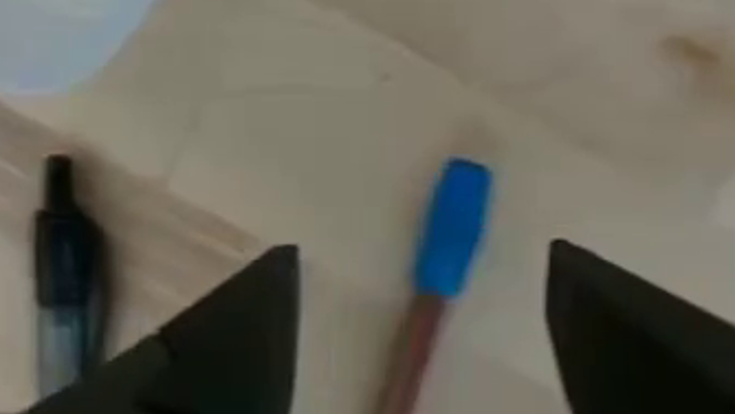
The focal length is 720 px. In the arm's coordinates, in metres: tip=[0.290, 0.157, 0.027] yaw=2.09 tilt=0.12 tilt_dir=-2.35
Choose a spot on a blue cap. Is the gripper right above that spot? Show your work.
Blue cap: pixel (454, 227)
Spot straight below the gripper: (412, 204)
Gap right in the image ~ 0.007 m
Gap up in the image ~ -0.003 m
Image right, in the arm's axes = (cos(yaw), sin(yaw)) = (cos(2.09), sin(2.09)) = (-0.496, 0.868)
Image up, in the arm's axes = (-sin(yaw), cos(yaw)) = (-0.868, -0.496)
Move = gap right * image right + gap up * image up = 0.007 * (-0.496, 0.868) + (-0.003) * (-0.868, -0.496) = (-0.001, 0.008) m
Target = tip + move = (0.290, 0.157) + (-0.001, 0.008) = (0.289, 0.165) m
Length of the move = sqrt((-0.001)**2 + 0.008**2) = 0.008 m
Lined up (within 0.02 m)? 0.008 < 0.02, so yes
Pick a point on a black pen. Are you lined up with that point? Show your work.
Black pen: pixel (67, 289)
Spot straight below the gripper: (412, 204)
Gap right in the image ~ -0.067 m
Gap up in the image ~ -0.017 m
Image right, in the arm's axes = (cos(yaw), sin(yaw)) = (cos(2.09), sin(2.09)) = (-0.496, 0.868)
Image up, in the arm's axes = (-sin(yaw), cos(yaw)) = (-0.868, -0.496)
Move = gap right * image right + gap up * image up = -0.067 * (-0.496, 0.868) + (-0.017) * (-0.868, -0.496) = (0.048, -0.050) m
Target = tip + move = (0.290, 0.157) + (0.048, -0.050) = (0.338, 0.107) m
Length of the move = sqrt(0.048**2 + (-0.050)**2) = 0.069 m
Lined up (within 0.02 m)? 0.069 >= 0.02, so no
